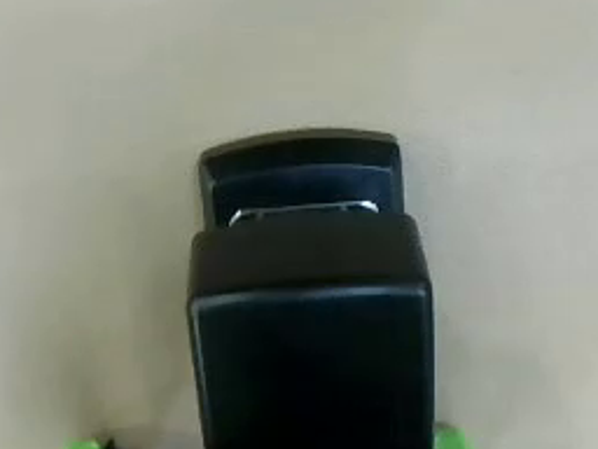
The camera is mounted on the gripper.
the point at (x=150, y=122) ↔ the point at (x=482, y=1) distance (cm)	6
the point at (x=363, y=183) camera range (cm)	13
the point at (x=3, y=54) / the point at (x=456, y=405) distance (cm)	10
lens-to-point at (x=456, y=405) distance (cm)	15
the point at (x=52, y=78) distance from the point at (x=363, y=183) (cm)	6
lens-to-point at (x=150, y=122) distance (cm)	14
